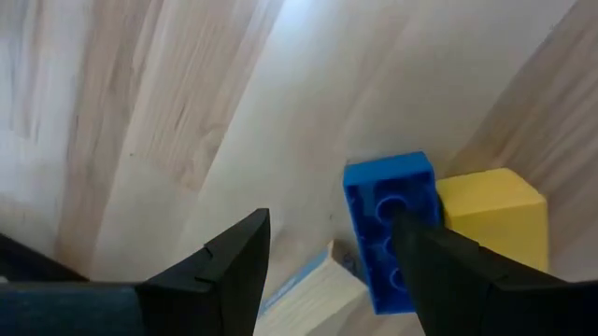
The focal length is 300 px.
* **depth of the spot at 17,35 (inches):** 5.4
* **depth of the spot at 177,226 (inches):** 6.6
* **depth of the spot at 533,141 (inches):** 4.6
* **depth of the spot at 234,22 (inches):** 4.7
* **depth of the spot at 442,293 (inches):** 2.9
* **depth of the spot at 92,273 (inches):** 7.8
